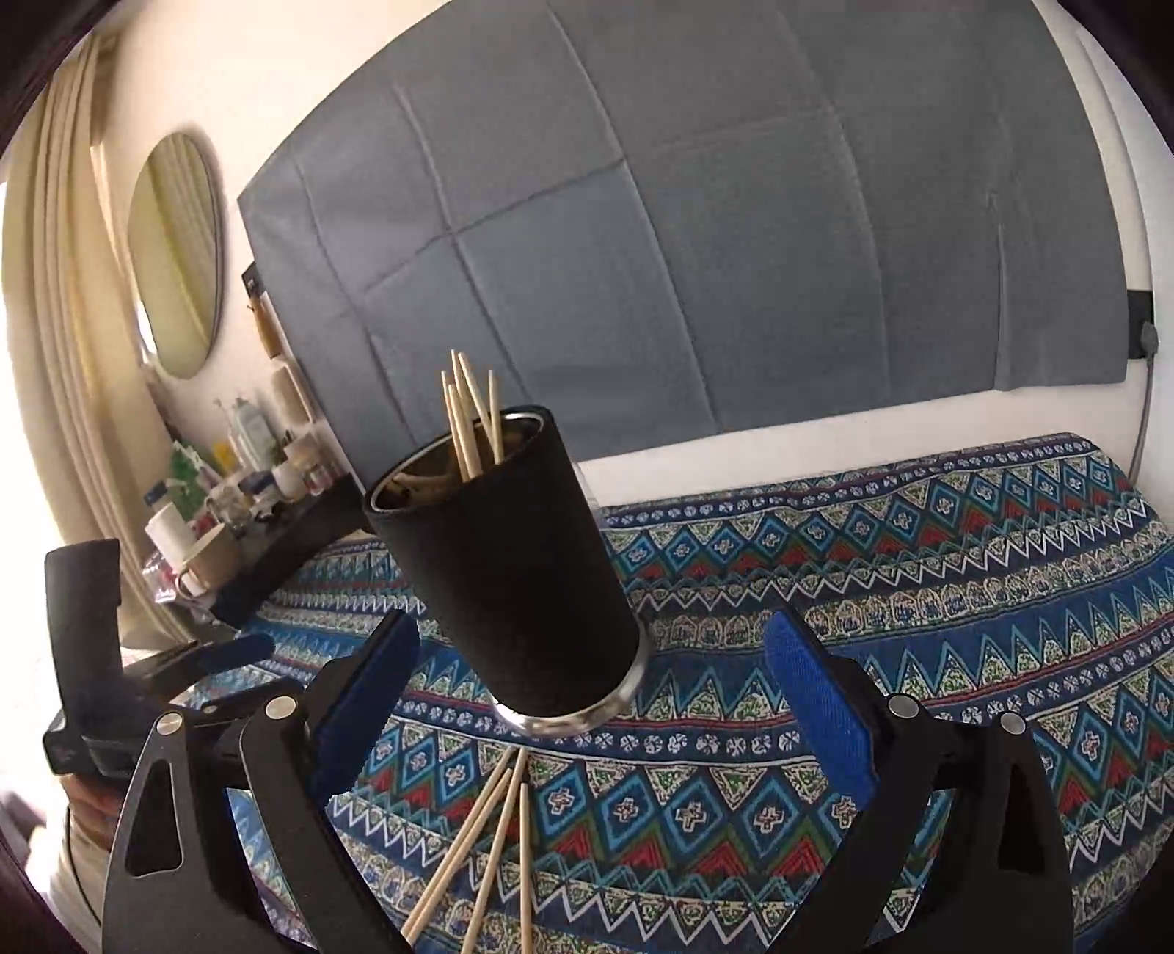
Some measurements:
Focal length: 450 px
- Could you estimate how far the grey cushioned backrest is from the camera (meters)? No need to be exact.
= 0.36
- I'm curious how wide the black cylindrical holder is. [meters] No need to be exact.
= 0.10
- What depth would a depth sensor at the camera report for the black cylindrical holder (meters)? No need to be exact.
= 0.19
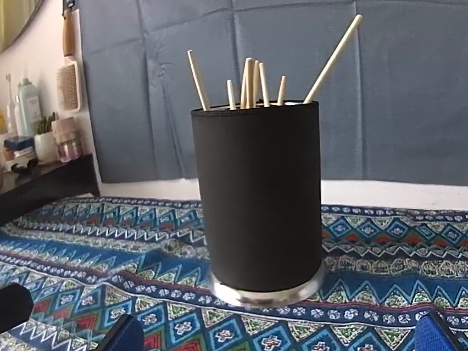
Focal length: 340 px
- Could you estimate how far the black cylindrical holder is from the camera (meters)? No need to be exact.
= 0.24
